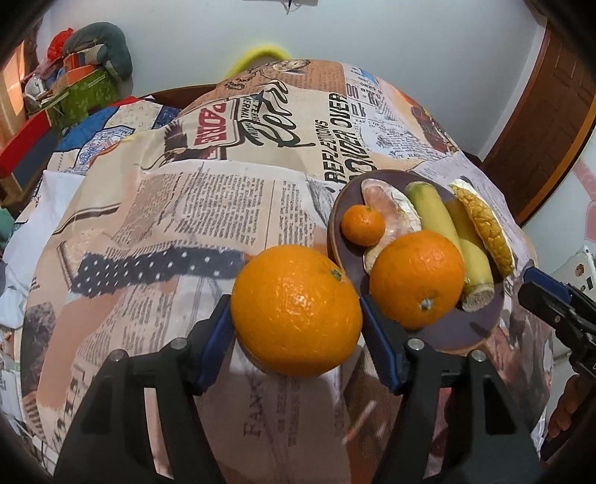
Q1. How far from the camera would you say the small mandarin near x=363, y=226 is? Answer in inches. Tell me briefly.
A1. The small mandarin near x=363, y=226 sits 6.3 inches from the camera.

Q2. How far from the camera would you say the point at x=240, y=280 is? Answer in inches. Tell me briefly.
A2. The point at x=240, y=280 sits 3.8 inches from the camera.

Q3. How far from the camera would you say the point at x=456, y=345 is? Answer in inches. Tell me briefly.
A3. The point at x=456, y=345 sits 5.1 inches from the camera.

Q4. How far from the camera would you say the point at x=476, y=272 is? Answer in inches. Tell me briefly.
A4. The point at x=476, y=272 sits 5.8 inches from the camera.

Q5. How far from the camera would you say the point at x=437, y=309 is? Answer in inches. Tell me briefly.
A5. The point at x=437, y=309 sits 4.4 inches from the camera.

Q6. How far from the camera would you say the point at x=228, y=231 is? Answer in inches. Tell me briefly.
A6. The point at x=228, y=231 sits 6.4 inches from the camera.

